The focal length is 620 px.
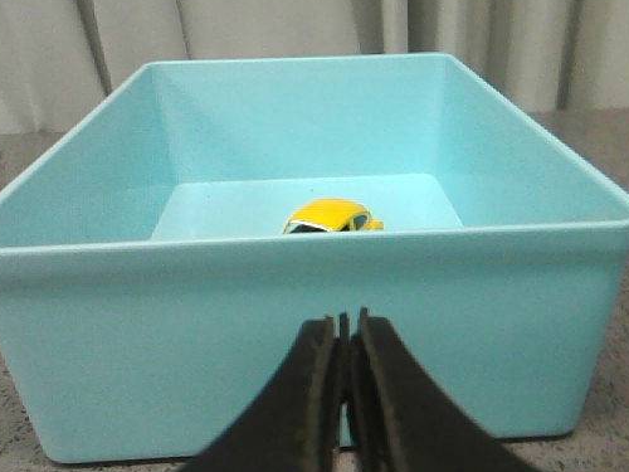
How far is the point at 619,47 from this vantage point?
66.8 cm

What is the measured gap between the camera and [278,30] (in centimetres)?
64.3

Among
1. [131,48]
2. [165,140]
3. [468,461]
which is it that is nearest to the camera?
[468,461]

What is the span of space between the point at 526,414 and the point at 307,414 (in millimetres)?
192

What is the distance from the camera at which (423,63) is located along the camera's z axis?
47.9 cm

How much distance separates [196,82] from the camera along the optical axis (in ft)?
1.59

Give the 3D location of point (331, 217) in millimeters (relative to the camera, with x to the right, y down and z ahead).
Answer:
(10, -11, 360)

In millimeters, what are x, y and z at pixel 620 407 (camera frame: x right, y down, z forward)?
(136, 76, 271)

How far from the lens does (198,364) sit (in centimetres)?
23.0

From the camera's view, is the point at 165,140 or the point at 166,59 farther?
the point at 166,59

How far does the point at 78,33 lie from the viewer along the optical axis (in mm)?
634

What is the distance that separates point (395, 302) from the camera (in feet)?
0.71

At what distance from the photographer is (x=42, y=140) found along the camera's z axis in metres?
0.66

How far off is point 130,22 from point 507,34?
40.7 cm

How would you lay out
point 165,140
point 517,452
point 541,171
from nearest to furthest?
point 517,452 < point 541,171 < point 165,140

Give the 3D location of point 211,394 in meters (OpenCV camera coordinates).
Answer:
(-0.038, 0.060, 0.237)

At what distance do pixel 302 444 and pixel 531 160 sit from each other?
268 mm

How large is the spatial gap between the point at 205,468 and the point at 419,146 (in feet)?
1.52

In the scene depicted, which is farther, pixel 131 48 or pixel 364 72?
pixel 131 48

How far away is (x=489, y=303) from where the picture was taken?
220 mm

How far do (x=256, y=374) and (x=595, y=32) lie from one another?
2.041ft

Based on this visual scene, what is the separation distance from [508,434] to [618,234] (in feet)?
0.32

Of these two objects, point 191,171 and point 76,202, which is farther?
point 191,171
